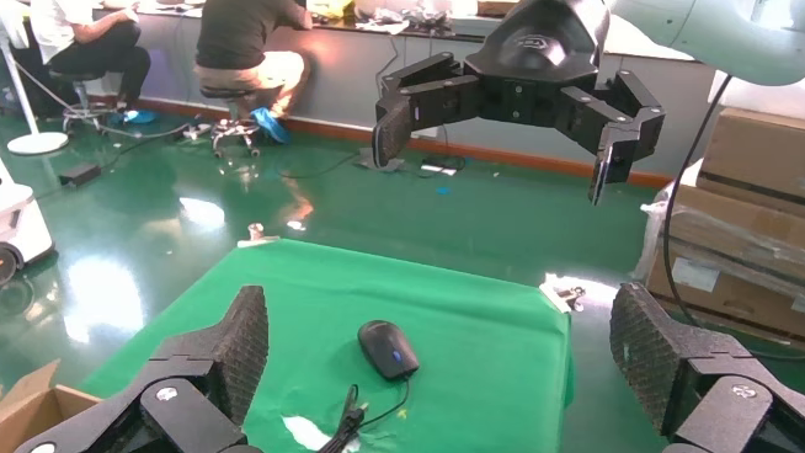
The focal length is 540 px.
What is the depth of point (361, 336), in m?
0.739
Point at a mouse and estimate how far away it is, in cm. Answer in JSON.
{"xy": [389, 352], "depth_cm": 71.3}
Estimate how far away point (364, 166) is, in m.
3.237
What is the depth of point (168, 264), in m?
2.320
